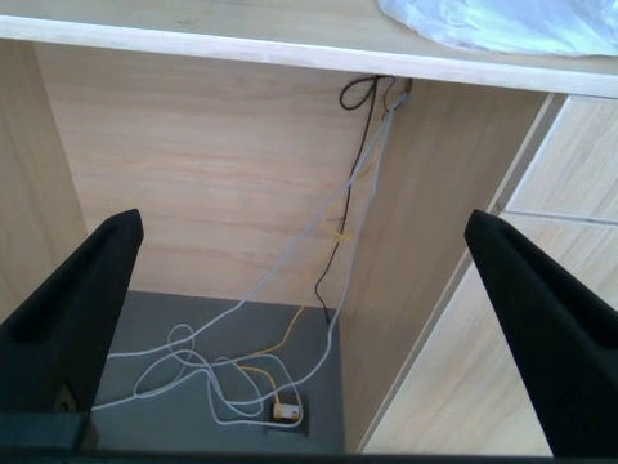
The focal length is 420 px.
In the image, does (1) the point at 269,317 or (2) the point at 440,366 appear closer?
(2) the point at 440,366

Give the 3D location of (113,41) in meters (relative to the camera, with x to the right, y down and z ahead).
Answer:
(-0.161, -0.157, 0.342)

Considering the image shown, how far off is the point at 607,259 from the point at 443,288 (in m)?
0.183

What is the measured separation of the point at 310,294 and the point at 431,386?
2.090 feet

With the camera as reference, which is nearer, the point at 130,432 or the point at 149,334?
the point at 130,432

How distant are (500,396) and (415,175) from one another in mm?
406

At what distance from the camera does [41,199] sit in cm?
91.2

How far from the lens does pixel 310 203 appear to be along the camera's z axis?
1095mm

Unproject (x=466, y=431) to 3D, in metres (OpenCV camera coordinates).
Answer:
(0.312, 0.395, 0.866)

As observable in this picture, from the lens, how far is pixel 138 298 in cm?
131.2

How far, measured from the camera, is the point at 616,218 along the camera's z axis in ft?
1.550

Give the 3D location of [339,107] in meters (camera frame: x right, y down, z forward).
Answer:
(0.065, -0.267, 0.926)

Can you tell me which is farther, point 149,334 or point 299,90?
point 149,334

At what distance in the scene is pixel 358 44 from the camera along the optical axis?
36.2 cm

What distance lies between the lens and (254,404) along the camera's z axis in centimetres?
113.0

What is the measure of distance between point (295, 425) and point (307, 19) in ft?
3.274

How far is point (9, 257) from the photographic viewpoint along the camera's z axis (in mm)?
826

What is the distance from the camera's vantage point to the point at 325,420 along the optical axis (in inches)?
44.54

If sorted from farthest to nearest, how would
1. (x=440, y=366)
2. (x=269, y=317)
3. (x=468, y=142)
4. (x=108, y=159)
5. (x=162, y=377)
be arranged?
1. (x=269, y=317)
2. (x=162, y=377)
3. (x=108, y=159)
4. (x=440, y=366)
5. (x=468, y=142)

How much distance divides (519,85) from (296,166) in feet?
2.243

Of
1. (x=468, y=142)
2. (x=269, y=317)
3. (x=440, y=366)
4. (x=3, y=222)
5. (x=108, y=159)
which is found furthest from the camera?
(x=269, y=317)

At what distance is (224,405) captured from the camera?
112.4 centimetres

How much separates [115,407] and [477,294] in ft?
3.199
